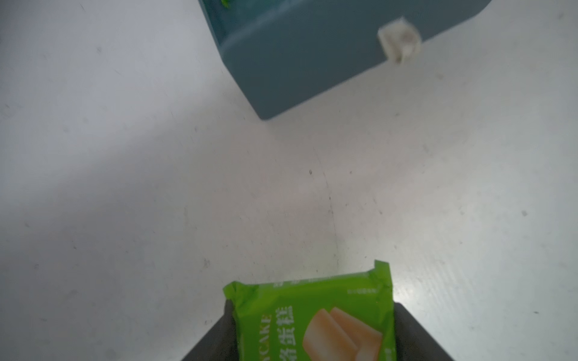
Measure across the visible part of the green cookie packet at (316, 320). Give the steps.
Real size ~ 5.7 cm
Opposite edges: (236, 333), (393, 309)
Size in pixels = sqrt((393 - 236)**2 + (333 - 309)**2) = 159 px
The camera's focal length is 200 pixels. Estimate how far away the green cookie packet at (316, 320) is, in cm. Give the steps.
Distance = focal length * real size / size in pixels = 200 * 5.7 / 159 = 7.2 cm
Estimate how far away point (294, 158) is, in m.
0.152
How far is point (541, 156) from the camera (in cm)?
14.8
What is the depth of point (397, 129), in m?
0.151
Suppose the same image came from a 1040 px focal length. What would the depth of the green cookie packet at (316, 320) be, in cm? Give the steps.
Distance = focal length * real size / size in pixels = 1040 * 5.7 / 159 = 37.3 cm
